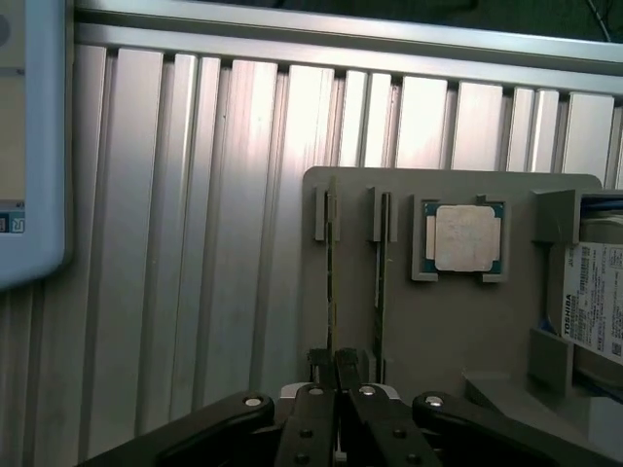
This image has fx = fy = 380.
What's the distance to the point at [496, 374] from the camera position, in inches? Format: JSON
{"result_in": 10.4}
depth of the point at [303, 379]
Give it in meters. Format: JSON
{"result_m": 0.268}
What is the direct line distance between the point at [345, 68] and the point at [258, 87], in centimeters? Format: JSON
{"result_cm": 6.2}
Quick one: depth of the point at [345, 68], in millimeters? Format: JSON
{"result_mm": 268}
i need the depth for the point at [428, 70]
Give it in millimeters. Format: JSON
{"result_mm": 267}
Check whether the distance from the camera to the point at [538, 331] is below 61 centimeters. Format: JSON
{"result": true}
